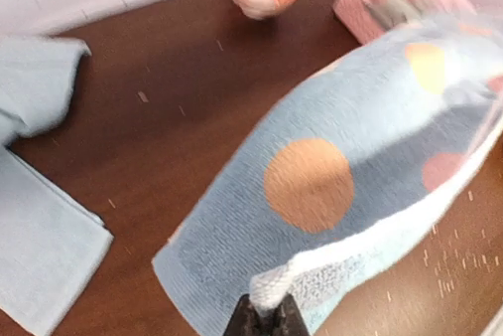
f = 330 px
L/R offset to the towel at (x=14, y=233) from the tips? left by 0.28 m
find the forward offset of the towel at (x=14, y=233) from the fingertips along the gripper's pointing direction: 0.16 m
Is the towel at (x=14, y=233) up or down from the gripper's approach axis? down
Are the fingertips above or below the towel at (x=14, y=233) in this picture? below
